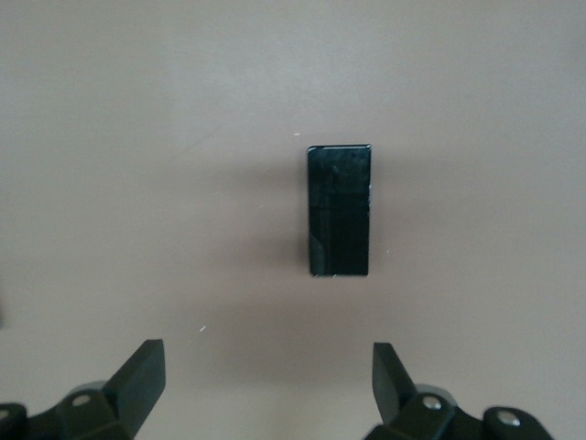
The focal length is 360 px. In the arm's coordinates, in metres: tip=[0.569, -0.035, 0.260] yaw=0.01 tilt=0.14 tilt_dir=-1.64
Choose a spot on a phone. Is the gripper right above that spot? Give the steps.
Phone: at (339, 209)
Going straight down, the gripper lands at: (286, 216)
Offset right in the picture ≈ 0.061 m
Offset up in the picture ≈ 0.010 m
Picture right, in the arm's axes = (cos(yaw), sin(yaw)) = (cos(0.01), sin(0.01)) = (1.000, 0.010)
Picture up, in the arm's axes = (-sin(yaw), cos(yaw)) = (-0.010, 1.000)
Move = offset right × picture right + offset up × picture up = 0.061 × (1.000, 0.010) + 0.010 × (-0.010, 1.000) = (0.061, 0.011) m
New position = tip + move = (0.569, -0.035) + (0.061, 0.011) = (0.630, -0.024) m
Distance to move = √(0.061² + 0.011²) = 0.062 m
Lined up (within 0.02 m)? 0.062 ≥ 0.02, so no
